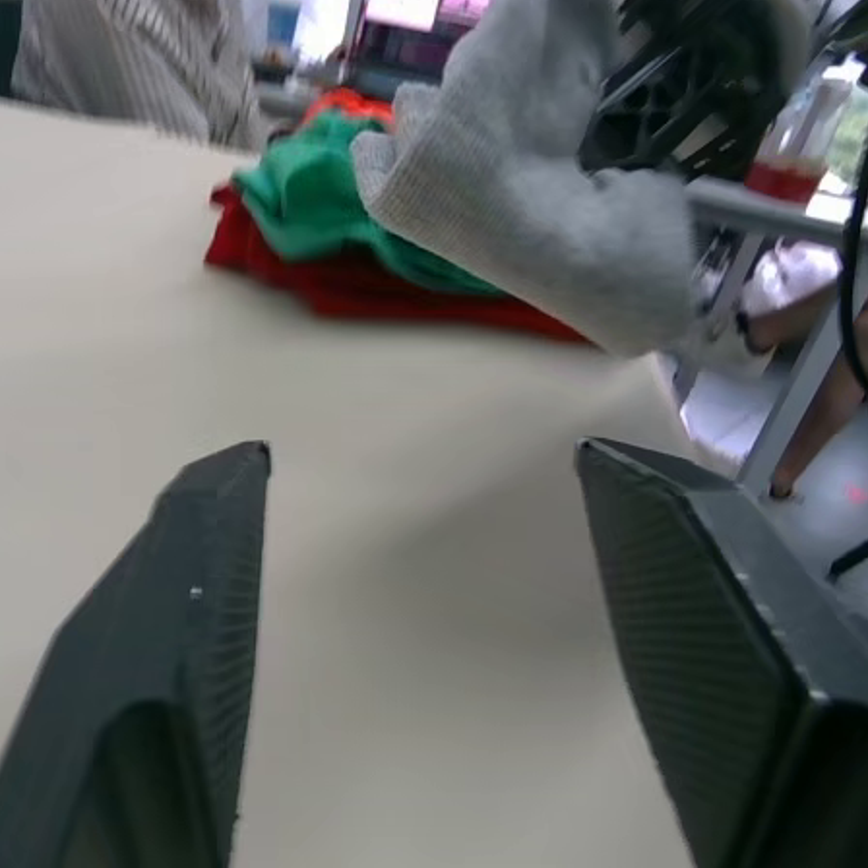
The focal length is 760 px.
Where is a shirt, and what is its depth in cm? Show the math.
Position in the image: (132, 35)
Endpoints: (23, 6), (247, 51)
Span in the image = √((247 - 23)² + (51 - 6)²) = 228 px
True span ≈ 26.8 cm
Depth = focal length × true span / span in the image = 760 × 26.8 / 228 = 89.3 cm
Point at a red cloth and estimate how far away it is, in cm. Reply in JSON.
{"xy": [347, 285], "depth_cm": 39.3}
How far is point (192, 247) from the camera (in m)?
0.447
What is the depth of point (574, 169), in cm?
18.1
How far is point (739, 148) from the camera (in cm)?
23.6
